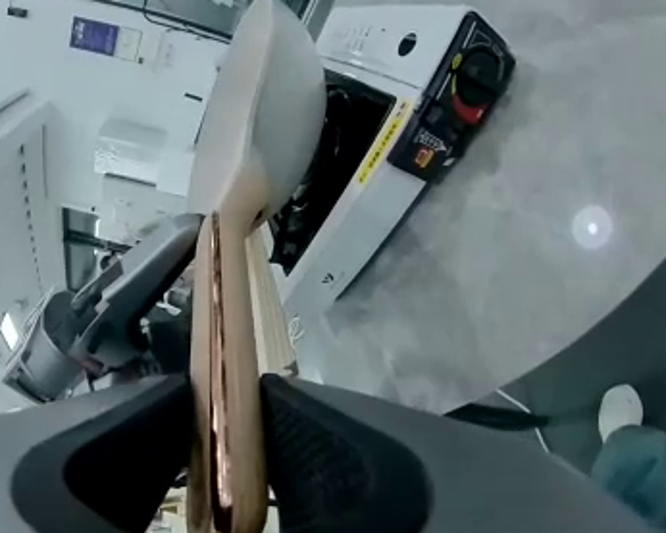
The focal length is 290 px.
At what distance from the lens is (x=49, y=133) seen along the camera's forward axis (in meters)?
1.567

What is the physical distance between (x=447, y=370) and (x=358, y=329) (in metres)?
0.095

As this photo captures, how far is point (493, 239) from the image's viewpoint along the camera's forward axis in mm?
211

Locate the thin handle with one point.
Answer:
[228, 389]

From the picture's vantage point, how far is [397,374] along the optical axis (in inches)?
9.73

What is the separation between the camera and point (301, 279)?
264mm

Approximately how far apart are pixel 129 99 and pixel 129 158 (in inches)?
20.33

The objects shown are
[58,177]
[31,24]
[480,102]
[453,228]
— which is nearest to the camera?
[480,102]

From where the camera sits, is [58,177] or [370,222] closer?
[370,222]

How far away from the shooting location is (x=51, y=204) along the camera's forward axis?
201.0 centimetres

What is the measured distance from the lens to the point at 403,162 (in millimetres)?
212

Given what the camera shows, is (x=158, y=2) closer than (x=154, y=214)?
Yes

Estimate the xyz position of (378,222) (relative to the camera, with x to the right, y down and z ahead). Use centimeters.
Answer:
(3.8, -3.6, 24.9)

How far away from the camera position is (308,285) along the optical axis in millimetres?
273

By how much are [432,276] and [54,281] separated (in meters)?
4.562

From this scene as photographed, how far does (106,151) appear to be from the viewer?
174.6cm

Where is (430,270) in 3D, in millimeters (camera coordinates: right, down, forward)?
(79, 4, 247)

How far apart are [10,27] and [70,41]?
0.567 metres
